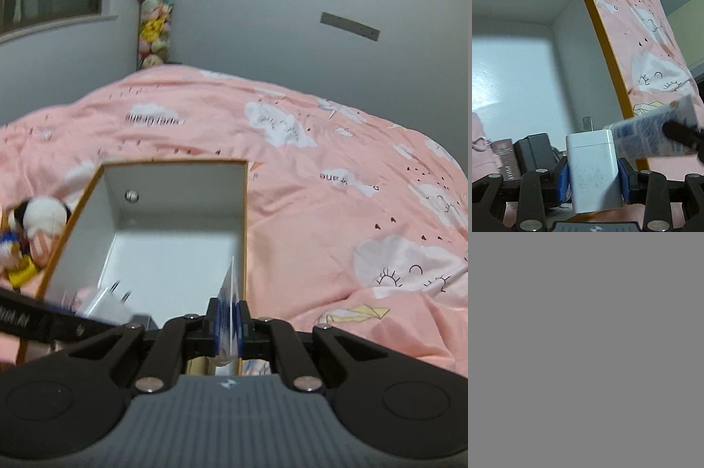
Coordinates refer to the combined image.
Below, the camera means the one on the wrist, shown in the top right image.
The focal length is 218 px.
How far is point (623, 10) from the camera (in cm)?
73.4
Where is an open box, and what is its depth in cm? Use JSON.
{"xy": [611, 68], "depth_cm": 27.1}
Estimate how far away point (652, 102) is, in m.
0.381
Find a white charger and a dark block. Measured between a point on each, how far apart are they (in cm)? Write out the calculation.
White charger: pixel (593, 172), depth ≈ 12.6 cm
Dark block: pixel (534, 153), depth ≈ 20.9 cm
Offset in the image plane ≈ 6.0 cm
Depth offset = 20.9 - 12.6 = 8.3 cm
Straight-line distance = √(offset in the image plane² + depth offset²) = √(6.0² + 8.3²) = 10.2 cm
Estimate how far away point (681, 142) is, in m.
0.181
